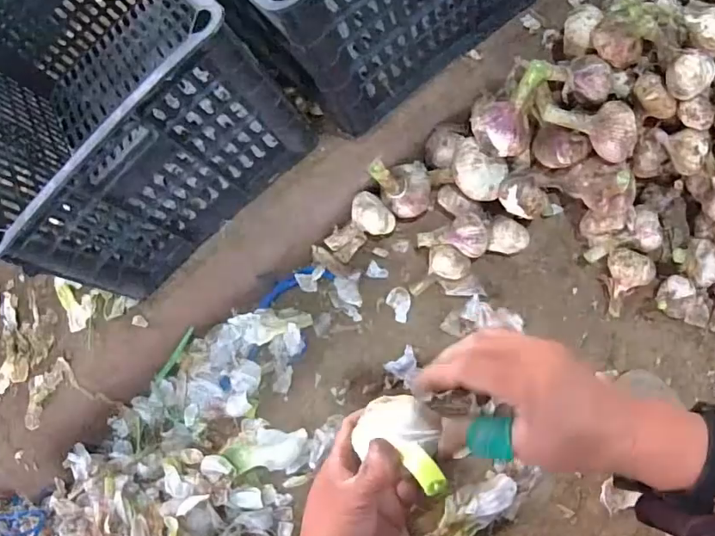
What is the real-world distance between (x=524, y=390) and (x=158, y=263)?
0.449 meters

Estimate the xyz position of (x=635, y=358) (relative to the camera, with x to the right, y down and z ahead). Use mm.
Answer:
(332, 107, 566)

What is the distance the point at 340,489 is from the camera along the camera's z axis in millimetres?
304

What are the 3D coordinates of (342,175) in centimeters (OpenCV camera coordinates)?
(-1.8, -10.8, 61.3)

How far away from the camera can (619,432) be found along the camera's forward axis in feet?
0.862

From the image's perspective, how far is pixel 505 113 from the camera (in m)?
0.534

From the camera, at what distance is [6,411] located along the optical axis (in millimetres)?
633

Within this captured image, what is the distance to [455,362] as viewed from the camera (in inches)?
11.25

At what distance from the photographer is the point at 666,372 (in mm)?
549

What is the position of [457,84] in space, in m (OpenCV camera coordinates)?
(0.115, -0.214, 0.585)

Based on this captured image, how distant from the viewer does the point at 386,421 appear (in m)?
0.315

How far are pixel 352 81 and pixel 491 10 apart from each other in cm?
20.0

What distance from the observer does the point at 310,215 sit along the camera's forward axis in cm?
63.6

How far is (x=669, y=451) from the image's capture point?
0.251 metres

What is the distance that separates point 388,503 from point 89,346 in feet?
1.518

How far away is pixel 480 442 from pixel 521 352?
0.057 metres
